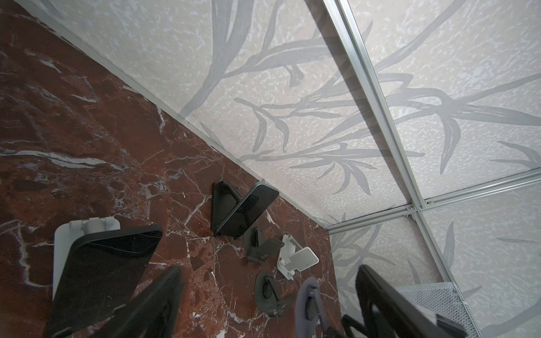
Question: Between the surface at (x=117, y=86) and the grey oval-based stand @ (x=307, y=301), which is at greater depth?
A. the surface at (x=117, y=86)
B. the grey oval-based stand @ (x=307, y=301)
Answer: A

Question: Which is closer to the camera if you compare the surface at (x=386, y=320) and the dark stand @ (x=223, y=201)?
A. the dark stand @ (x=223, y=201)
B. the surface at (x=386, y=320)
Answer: B

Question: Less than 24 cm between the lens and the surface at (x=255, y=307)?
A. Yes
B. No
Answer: B

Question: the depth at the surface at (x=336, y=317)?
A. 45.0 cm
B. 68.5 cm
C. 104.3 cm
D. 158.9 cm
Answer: B

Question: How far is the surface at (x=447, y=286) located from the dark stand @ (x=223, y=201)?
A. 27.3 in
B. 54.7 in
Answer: A

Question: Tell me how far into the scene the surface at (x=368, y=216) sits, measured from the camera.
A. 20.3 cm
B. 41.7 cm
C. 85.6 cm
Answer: C

